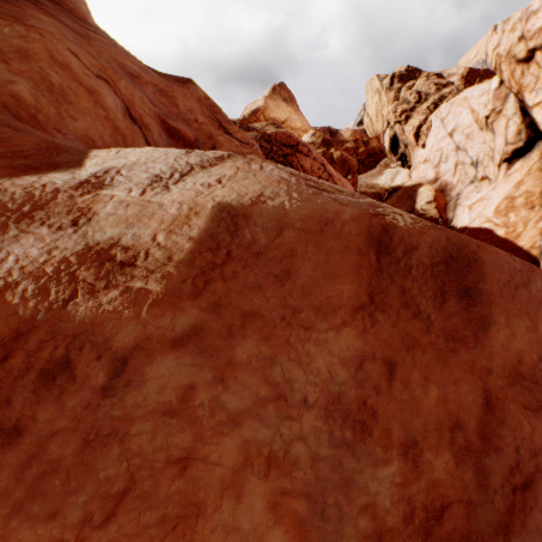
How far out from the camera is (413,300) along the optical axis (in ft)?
7.55

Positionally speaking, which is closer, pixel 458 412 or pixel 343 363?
pixel 343 363

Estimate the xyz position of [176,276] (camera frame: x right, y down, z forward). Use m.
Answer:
(-0.47, 0.02, 1.98)

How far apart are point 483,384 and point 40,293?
2484mm

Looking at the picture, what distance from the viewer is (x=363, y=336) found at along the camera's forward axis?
6.78 feet

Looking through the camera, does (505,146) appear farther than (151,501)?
Yes

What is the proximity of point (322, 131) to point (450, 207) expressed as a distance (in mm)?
45594

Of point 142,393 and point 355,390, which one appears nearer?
point 142,393

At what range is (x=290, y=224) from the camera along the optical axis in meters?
2.30

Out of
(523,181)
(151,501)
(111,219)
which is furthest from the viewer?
(523,181)

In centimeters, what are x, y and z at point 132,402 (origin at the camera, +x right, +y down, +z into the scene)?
(-57, 54, 170)

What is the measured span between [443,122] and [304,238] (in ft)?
147

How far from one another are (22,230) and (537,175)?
983 inches

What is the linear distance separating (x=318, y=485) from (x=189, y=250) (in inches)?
49.8

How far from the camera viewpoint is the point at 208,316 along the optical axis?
1.90 meters

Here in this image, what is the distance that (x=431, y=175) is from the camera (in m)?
40.8

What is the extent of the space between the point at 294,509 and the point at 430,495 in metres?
0.82

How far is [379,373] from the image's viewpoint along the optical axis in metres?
2.05

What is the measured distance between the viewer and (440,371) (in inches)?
87.0

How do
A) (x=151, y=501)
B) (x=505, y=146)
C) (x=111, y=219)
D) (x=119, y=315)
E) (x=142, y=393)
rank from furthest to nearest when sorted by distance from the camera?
1. (x=505, y=146)
2. (x=111, y=219)
3. (x=119, y=315)
4. (x=142, y=393)
5. (x=151, y=501)

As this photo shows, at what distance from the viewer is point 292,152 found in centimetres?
2094

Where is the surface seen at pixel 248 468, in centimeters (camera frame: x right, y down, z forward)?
(-8, 79, 166)

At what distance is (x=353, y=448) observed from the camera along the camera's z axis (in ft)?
6.09
